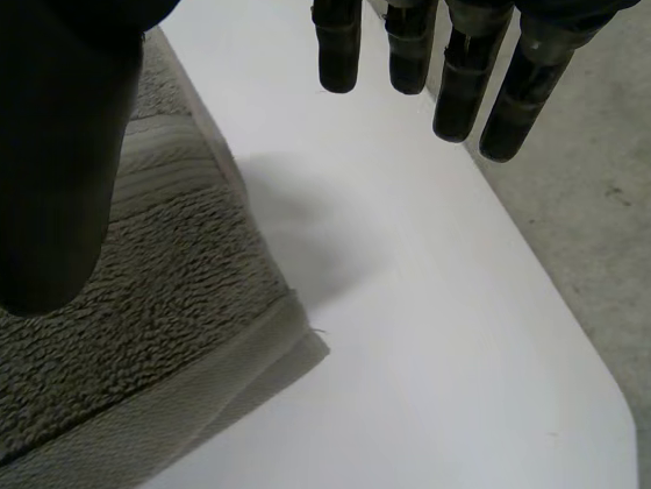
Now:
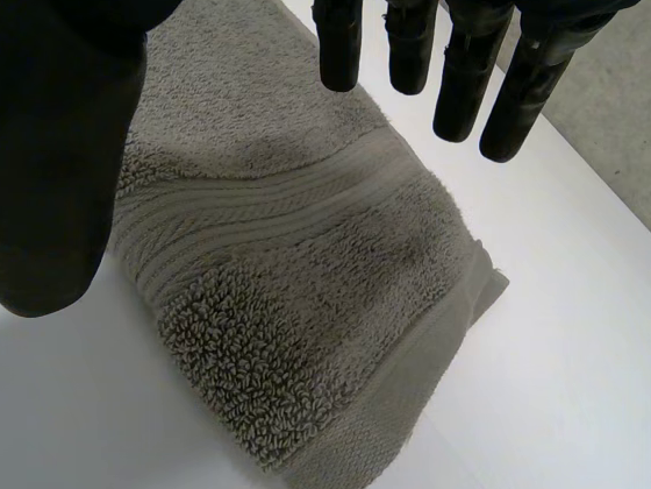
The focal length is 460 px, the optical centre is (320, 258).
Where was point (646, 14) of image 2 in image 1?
[577, 59]
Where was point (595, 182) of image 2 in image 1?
[508, 228]
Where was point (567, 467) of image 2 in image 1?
out of view
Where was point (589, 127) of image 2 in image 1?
[510, 169]
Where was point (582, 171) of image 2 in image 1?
[496, 215]
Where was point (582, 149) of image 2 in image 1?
[501, 191]
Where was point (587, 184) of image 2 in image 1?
[498, 230]
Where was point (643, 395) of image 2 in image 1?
out of view
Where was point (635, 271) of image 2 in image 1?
[527, 335]
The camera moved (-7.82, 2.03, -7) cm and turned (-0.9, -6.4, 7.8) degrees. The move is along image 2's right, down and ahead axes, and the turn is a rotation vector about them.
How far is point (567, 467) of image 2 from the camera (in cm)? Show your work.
Match in image 1: out of view, so can't triangulate
Depth by eye ≈ 22.5 cm
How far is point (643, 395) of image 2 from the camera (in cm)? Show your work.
Match in image 1: out of view, so can't triangulate
Depth by eye ≈ 30.4 cm
